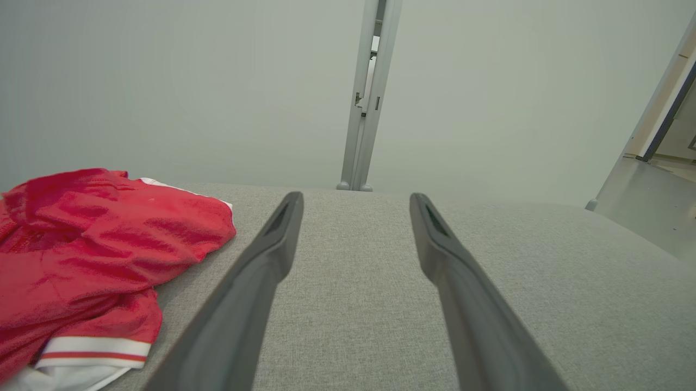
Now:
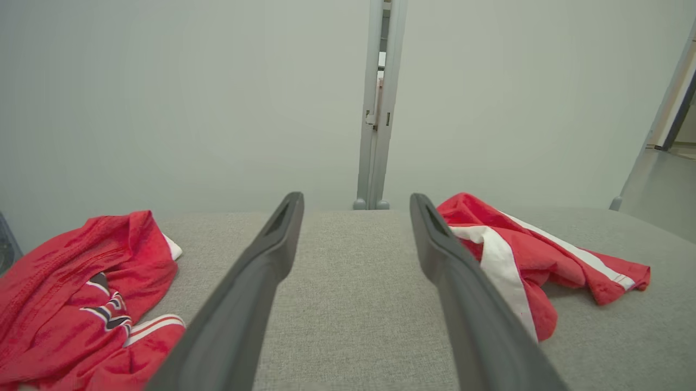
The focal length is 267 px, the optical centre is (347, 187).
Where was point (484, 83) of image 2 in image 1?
[475, 75]
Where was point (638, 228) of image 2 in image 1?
[605, 226]
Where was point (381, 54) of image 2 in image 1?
[375, 38]
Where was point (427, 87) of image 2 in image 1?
[418, 74]
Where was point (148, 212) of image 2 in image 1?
[122, 172]
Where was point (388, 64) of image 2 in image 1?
[381, 47]
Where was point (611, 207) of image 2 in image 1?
[587, 207]
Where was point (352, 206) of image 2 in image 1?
[336, 187]
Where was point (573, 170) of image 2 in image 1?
[553, 169]
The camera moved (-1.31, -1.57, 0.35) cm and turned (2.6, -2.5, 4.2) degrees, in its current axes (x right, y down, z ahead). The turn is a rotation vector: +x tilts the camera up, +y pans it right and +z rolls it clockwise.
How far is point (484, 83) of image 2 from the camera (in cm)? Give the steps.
In image 1: (475, 75)
Lens distortion: small
Without the rotation = (475, 75) rotated by (-2.6, 2.5, -4.2) degrees = (479, 77)
Shift in y = 77 - 83 = -6 px, too small to triangulate
Depth: about 70.5 cm
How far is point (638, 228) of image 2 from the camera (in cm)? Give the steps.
In image 1: (605, 226)
Lens distortion: too large to triangulate
Depth: about 47.9 cm
